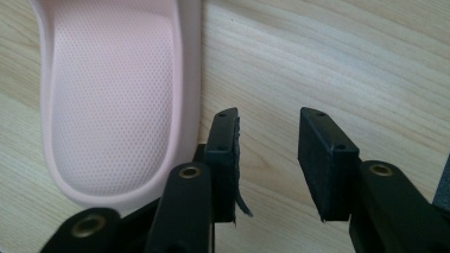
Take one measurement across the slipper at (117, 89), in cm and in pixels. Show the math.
Actual size ≈ 8.9 cm
Endpoints: (40, 89), (198, 89)
Size in pixels = 198 - 40 = 158 px
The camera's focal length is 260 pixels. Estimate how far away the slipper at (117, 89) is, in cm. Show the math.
Distance from the camera = focal length * actual size / size in pixels = 260 * 8.9 / 158 = 14.6 cm
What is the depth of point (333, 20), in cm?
18.3
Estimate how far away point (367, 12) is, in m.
0.183
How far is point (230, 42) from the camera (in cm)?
18.0
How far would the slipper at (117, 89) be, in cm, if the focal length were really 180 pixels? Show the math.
Distance from the camera = focal length * actual size / size in pixels = 180 * 8.9 / 158 = 10.1 cm
